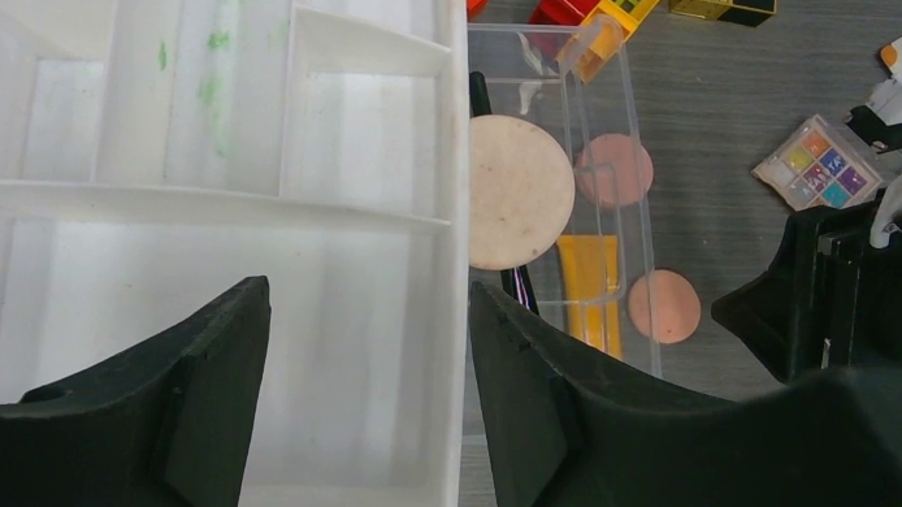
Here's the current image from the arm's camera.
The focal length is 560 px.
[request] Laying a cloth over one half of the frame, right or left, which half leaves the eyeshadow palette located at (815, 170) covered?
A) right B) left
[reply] A
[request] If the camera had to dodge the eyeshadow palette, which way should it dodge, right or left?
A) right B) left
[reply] B
